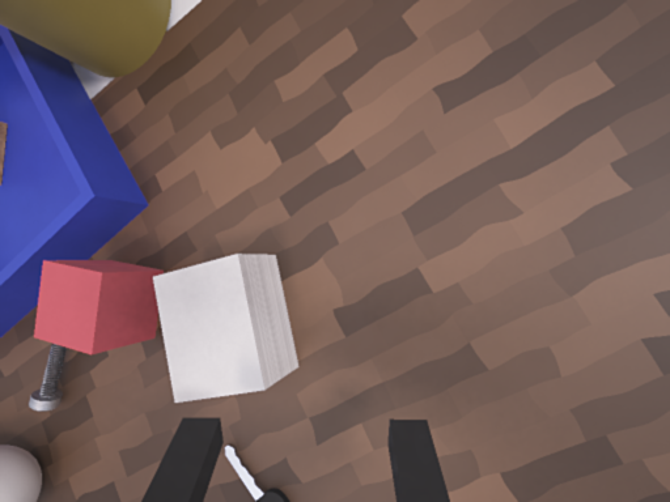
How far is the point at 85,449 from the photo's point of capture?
0.222m

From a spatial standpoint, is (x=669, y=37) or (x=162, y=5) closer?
(x=669, y=37)

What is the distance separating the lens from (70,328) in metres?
0.176

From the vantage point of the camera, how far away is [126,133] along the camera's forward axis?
21.8cm

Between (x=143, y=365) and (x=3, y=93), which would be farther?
(x=3, y=93)

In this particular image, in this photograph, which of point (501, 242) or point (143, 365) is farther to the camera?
point (143, 365)

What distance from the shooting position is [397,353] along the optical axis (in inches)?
6.57

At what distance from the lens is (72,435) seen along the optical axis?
0.225m

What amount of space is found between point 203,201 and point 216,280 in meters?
0.062

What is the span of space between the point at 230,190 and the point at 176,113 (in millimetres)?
57

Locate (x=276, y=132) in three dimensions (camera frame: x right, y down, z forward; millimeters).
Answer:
(-29, -59, 188)

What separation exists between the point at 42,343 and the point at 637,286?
0.315 m

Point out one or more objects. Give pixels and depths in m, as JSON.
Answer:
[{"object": "cube", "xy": [96, 305], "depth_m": 0.172}, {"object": "key", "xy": [251, 479], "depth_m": 0.184}, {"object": "bolt", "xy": [50, 383], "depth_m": 0.218}, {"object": "block", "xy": [225, 327], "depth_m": 0.155}]

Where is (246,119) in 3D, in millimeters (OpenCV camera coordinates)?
(-46, -68, 193)

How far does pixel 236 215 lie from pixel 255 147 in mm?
36

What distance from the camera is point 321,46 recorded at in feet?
0.595

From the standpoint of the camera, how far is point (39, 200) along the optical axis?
9.20 inches

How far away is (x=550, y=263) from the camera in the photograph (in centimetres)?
14.9
